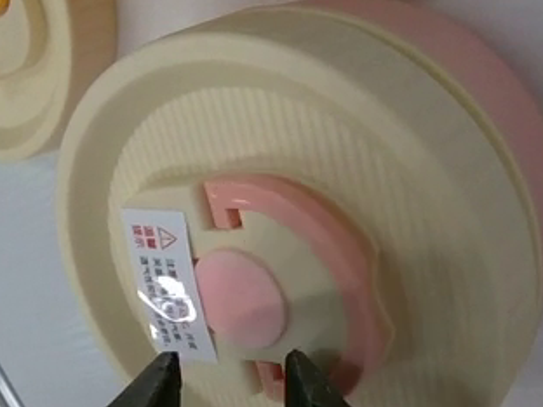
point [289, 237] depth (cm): 14.0
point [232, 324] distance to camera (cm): 15.6
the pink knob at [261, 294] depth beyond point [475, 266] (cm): 2.5
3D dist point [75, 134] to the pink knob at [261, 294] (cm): 5.7
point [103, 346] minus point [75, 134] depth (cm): 2.6
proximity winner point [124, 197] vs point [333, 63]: point [333, 63]
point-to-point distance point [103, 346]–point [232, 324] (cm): 4.9
